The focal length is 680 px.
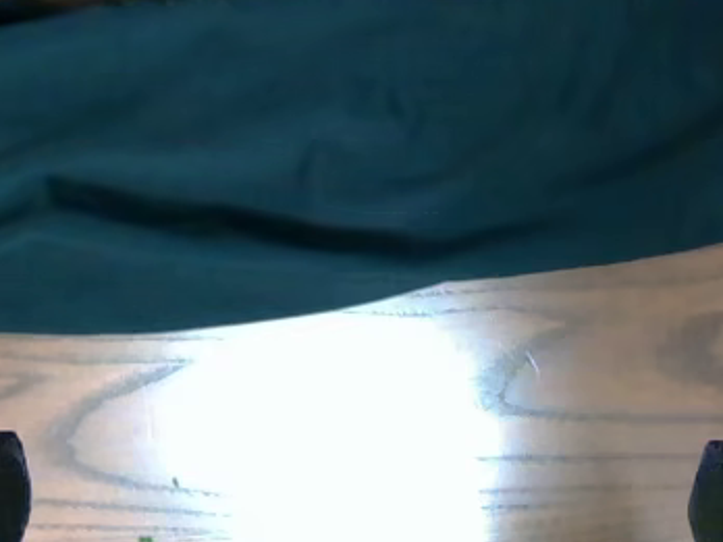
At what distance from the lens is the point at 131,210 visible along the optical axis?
1.071 feet

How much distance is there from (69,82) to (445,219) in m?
0.189

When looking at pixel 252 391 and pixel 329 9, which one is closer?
pixel 329 9

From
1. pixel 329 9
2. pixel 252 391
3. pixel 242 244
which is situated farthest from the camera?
pixel 252 391

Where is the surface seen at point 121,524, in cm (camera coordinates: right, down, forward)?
(-13.3, 14.1, 37.8)

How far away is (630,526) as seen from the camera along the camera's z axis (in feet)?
1.152

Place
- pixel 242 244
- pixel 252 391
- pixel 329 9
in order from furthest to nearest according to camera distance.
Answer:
pixel 252 391
pixel 242 244
pixel 329 9

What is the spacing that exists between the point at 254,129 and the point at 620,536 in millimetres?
278

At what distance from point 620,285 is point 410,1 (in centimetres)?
16.6

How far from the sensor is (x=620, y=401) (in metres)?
0.336

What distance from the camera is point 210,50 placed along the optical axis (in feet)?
1.009

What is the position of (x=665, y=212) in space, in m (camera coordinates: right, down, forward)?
(0.141, -0.027, 0.310)

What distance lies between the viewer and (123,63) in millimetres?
309

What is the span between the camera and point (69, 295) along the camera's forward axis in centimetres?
34.1

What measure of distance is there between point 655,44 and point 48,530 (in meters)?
0.404

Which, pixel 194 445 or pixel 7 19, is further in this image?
pixel 194 445

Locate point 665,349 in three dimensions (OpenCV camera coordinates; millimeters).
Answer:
(147, 38, 328)

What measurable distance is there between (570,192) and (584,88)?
1.86 inches

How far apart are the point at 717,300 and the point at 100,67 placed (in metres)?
0.311

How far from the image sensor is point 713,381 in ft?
1.080

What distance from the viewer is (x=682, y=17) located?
0.290 m

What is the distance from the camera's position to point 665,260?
1.043 ft

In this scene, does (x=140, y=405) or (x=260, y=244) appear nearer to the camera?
(x=260, y=244)
